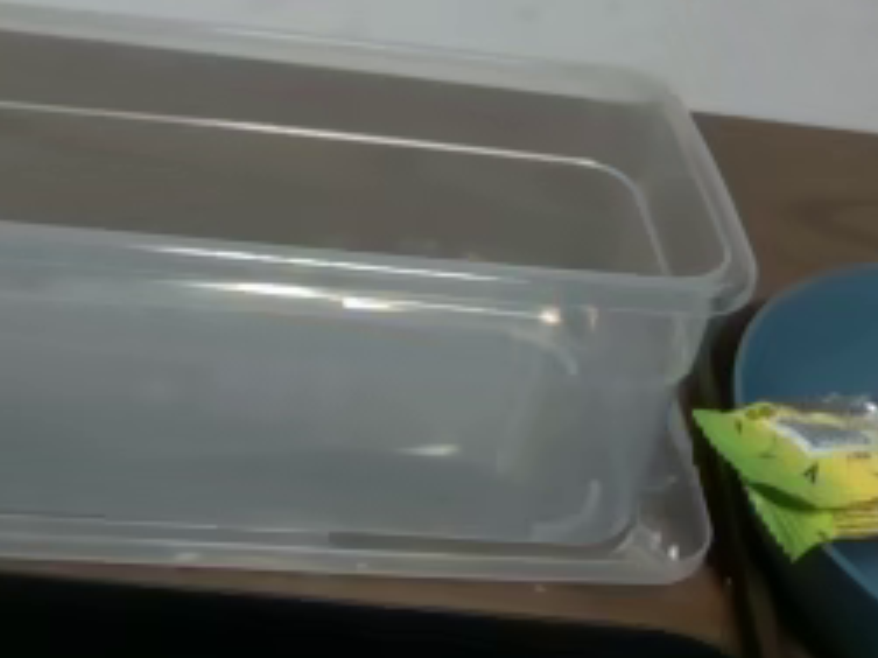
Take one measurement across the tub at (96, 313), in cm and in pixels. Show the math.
Physical size: about 16.9 cm
Opposite edges: (35, 546), (88, 16)
Apparent size = sqrt((88 - 35)^2 + (546 - 16)^2) = 533 px
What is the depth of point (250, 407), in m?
0.297
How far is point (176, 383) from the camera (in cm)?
29.1
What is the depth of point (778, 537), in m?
0.276
